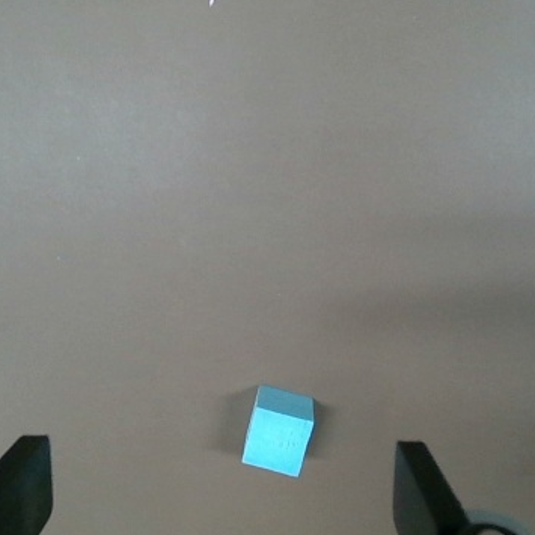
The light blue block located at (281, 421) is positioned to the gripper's right.
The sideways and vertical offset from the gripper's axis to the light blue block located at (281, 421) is 0.029 meters to the right and 0.141 meters down.
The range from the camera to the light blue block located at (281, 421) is 0.574 meters.
